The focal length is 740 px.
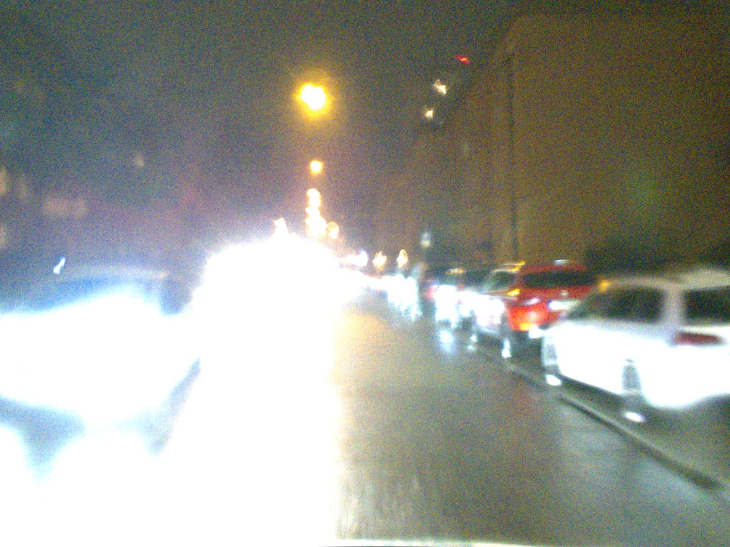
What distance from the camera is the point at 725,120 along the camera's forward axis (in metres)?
42.0

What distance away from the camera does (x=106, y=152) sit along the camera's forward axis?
994 inches

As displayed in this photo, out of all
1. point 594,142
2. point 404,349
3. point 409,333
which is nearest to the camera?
point 404,349

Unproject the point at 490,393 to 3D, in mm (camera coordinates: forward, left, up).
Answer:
(9272, -1582, -1443)

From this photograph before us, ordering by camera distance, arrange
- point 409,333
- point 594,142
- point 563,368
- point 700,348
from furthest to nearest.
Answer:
point 594,142 > point 409,333 > point 563,368 > point 700,348

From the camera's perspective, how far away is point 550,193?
41990 millimetres

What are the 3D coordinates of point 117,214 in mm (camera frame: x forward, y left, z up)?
(35023, 11689, 2680)

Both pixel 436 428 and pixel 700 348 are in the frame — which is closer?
pixel 700 348

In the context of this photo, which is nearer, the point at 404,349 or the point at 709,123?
the point at 404,349

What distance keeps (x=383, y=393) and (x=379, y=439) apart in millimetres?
2555

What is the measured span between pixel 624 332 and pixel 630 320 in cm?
15

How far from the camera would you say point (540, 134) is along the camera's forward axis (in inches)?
1656

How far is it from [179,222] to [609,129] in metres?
29.4

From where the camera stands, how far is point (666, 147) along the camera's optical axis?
138 feet

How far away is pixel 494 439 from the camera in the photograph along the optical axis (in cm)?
684

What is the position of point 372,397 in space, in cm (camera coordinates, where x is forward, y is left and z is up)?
(890, -10, -143)

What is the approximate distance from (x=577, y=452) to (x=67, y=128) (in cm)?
2087

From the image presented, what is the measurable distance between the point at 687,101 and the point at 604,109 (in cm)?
491

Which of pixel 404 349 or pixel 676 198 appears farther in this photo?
pixel 676 198

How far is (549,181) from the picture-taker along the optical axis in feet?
138

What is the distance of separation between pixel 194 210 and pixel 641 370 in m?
48.1

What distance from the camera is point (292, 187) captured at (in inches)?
1957

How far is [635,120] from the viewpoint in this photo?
1654 inches
